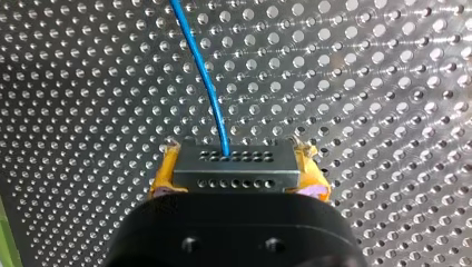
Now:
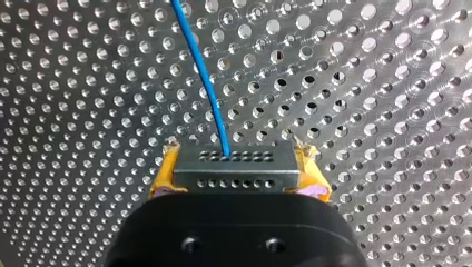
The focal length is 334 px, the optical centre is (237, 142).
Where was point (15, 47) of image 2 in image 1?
[95, 148]
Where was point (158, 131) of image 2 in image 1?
hidden
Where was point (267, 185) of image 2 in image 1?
moved
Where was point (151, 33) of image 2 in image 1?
hidden
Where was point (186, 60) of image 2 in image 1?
hidden
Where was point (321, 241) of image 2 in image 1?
on the gripper
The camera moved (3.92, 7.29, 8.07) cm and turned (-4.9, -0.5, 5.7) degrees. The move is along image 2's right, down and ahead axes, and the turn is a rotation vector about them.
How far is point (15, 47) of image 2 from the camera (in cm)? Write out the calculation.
Same point in image 1: (95, 148)
Lens distortion: small
Corrected for the turn = (95, 148) rotated by (4.9, 0.5, -5.7) degrees = (98, 133)
Parallax in y = 133 - 47 = 86 px
Pixels from centre = 133 - 142 = -9 px
Depth = (focal length * move down - pixels from centre * move ahead) / parallax = (334 * 7.29 - (-9) * 8.07) / 86 = (2434.86 - (-72.63)) / 86 = 2507.49 / 86 = 29.2 cm
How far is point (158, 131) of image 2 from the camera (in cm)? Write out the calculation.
Same point in image 1: hidden, so can't triangulate
Depth: about 29.6 cm
